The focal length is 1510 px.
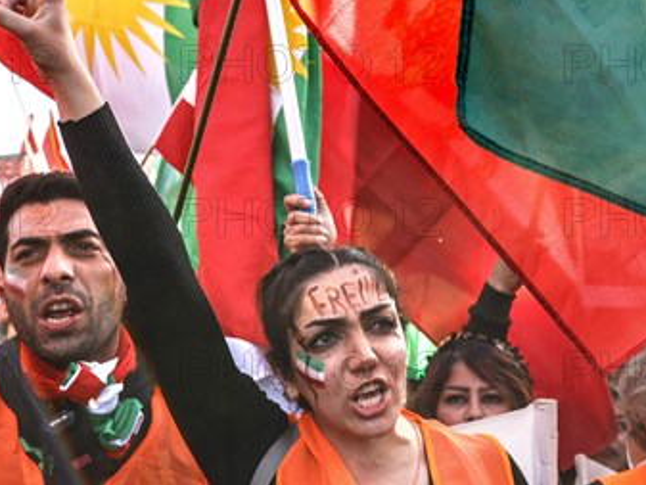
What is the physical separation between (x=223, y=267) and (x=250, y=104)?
429mm

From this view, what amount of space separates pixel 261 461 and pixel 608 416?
1070 mm

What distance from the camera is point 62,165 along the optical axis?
5104 mm

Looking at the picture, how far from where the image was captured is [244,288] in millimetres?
3621

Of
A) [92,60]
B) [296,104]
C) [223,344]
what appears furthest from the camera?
[92,60]

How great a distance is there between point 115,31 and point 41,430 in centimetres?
252

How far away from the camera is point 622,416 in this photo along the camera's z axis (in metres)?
3.51

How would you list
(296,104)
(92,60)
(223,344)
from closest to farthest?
(223,344)
(296,104)
(92,60)

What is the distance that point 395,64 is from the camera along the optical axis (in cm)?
336

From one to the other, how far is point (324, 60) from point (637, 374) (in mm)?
1222

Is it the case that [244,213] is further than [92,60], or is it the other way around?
[92,60]

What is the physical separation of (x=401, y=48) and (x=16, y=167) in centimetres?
349

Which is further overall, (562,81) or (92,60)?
(92,60)

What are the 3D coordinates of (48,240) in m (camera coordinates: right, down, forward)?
(-0.60, 0.00, 3.33)

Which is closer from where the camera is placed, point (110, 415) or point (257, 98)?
point (110, 415)

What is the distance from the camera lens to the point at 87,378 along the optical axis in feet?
10.6

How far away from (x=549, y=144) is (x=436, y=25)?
1.43 feet

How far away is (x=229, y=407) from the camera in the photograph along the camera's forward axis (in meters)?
3.03

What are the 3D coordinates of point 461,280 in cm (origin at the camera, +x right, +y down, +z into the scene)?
(36, 10, 389)

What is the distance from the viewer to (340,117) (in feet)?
13.1

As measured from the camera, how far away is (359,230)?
392 centimetres

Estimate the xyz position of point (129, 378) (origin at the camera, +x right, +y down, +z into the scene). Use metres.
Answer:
(-0.42, 0.29, 3.28)

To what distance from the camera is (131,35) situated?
5481mm
